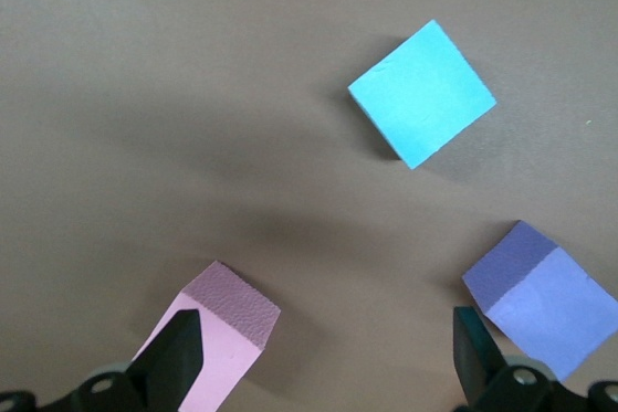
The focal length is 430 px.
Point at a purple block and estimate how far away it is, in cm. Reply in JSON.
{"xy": [529, 287], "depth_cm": 24.3}
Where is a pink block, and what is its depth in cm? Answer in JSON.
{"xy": [239, 318], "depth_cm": 26.3}
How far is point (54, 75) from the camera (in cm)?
29.9
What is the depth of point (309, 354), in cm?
31.1
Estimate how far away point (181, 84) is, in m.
0.297
